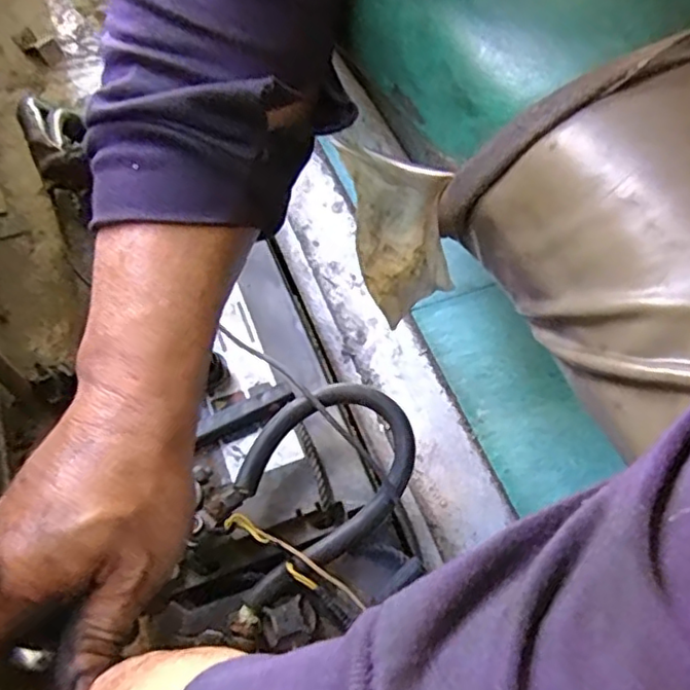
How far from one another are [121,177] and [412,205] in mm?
127

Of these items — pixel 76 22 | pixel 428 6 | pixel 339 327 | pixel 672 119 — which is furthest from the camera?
pixel 76 22

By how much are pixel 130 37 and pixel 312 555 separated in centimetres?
29.3

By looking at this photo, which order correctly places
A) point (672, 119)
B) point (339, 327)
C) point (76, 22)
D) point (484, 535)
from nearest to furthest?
point (672, 119), point (484, 535), point (339, 327), point (76, 22)

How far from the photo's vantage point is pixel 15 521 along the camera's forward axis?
262 millimetres

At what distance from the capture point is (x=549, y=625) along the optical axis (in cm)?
10.1

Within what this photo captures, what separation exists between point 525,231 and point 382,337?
0.35 m

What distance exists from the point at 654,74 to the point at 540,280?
81 millimetres

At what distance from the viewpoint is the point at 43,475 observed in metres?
0.27

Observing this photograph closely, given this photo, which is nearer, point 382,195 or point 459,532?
point 382,195

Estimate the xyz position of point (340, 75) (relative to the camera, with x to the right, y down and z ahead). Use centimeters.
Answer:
(-0.1, -13.3, 34.1)

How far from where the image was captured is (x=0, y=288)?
66.0cm

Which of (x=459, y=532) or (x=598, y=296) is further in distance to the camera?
(x=459, y=532)

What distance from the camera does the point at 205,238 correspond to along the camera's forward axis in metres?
0.29

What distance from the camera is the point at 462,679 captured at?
9.7 cm

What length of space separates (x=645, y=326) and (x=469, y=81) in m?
0.13

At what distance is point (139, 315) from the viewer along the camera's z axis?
0.927 ft

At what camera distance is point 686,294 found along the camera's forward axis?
202 millimetres

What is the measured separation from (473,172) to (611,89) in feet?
0.20

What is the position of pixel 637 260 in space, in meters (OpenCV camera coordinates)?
(0.099, -0.028, 0.215)

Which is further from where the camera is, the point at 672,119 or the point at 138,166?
the point at 138,166

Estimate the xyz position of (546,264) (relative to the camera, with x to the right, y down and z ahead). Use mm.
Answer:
(79, -31, 251)

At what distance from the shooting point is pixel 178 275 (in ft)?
0.94
